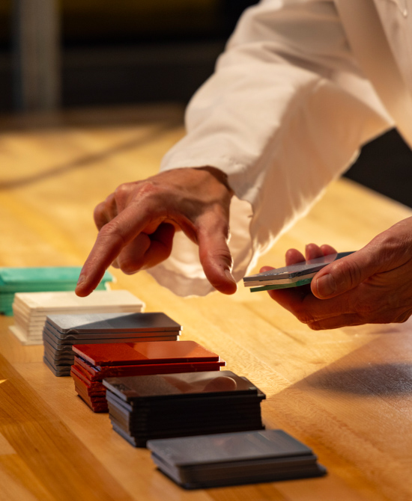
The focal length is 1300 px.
### How far does the stacked cards at (234, 458) sit from point (8, 337) (inches)?
Approximately 11.6 inches

### Find which of point (350, 339) and the stacked cards at (234, 458) lies farther from the camera.
Point (350, 339)

### quick q: point (271, 160) farther from cam than point (195, 398)?
Yes

### I want to know how far point (8, 337) is from the camera. In inches, please.
Approximately 36.7 inches

### If I drew a straight line from point (350, 339) to point (271, 160), how long would it be (inches)?
Approximately 6.1 inches

